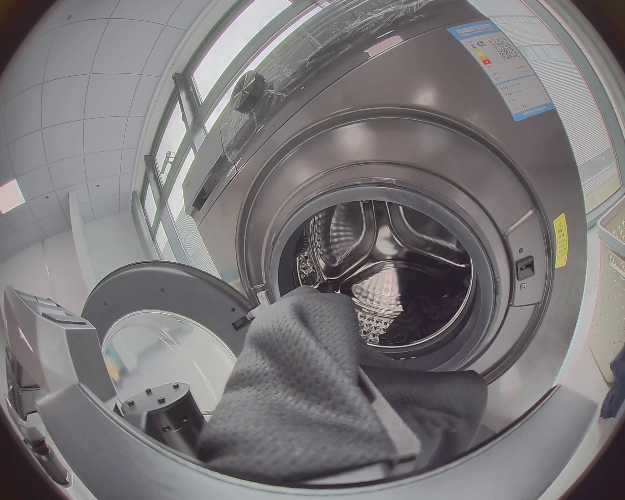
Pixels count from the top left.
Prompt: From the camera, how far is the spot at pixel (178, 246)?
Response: 227.1 cm

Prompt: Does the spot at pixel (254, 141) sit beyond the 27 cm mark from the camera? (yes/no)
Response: no

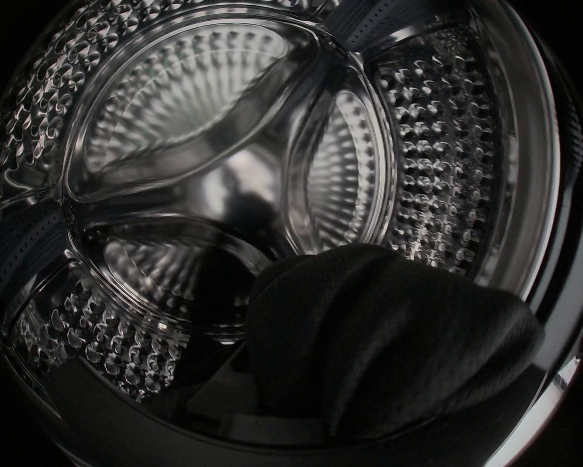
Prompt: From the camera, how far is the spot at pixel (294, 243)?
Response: 20.1 cm

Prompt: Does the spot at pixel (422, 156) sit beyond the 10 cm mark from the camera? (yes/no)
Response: yes

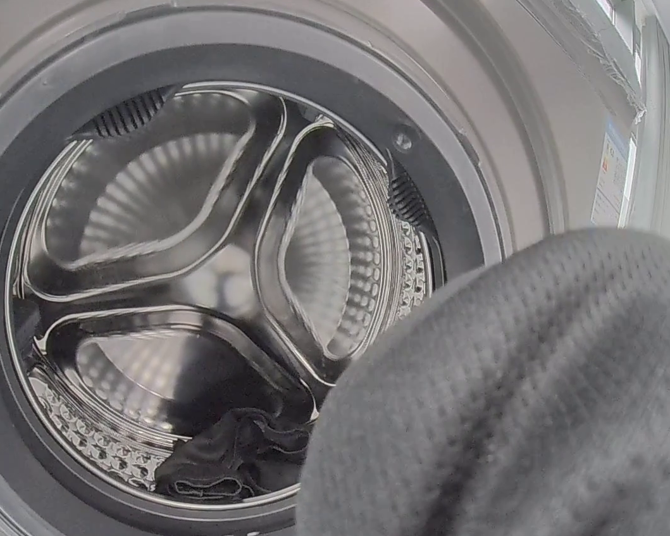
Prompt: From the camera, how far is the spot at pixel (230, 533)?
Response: 19.5 cm

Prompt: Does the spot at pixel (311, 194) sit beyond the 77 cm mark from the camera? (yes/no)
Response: no

